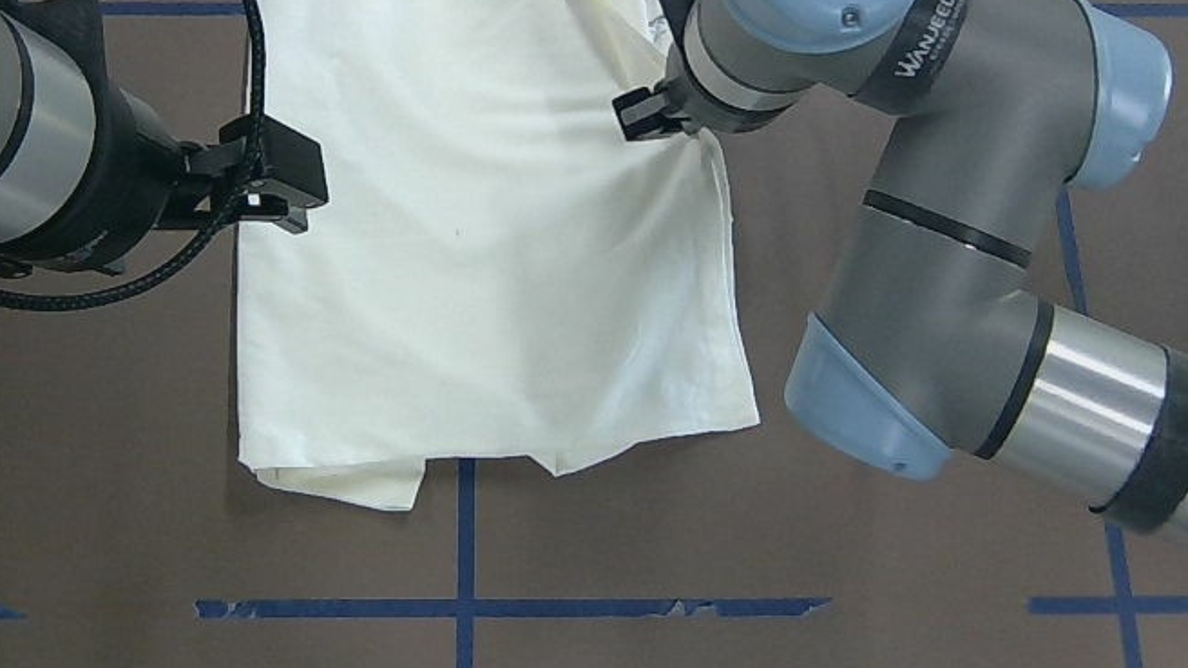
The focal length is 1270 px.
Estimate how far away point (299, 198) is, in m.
0.525
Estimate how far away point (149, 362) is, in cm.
80.5
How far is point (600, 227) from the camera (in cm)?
82.5
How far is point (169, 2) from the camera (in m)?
0.897
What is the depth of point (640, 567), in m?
0.764
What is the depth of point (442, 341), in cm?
78.9
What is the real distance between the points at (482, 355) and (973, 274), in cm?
33.8
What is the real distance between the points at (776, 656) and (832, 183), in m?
0.304
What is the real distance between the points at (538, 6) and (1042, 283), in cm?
38.3
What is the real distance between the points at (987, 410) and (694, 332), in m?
0.286
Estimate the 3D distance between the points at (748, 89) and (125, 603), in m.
0.478
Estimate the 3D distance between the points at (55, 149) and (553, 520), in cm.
47.0
